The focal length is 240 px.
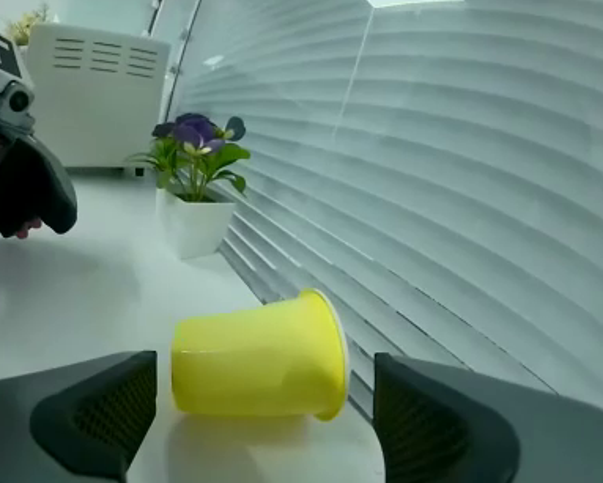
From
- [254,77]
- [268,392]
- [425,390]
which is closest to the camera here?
[425,390]

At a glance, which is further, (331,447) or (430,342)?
(430,342)

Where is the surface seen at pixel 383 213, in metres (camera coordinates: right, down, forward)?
(0.059, -0.020, 0.169)

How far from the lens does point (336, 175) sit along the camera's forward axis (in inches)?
7.75

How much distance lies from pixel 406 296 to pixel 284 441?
0.384 feet

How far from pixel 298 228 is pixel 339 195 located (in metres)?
0.05

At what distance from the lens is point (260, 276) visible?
25.7cm

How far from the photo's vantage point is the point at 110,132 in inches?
12.49

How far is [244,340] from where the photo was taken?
0.11 meters

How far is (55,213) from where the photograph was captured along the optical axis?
0.12 metres

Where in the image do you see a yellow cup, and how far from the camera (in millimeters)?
(257, 357), 101 millimeters

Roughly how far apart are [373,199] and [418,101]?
0.249ft

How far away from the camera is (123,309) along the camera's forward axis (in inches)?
5.67

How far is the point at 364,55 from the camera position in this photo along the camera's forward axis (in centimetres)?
17.1

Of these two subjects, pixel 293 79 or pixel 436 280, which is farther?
pixel 293 79

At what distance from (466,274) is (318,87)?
19.9 cm

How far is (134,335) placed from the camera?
0.13 metres

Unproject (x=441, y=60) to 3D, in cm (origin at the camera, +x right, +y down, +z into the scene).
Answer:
(10.0, -12.1, 13.1)
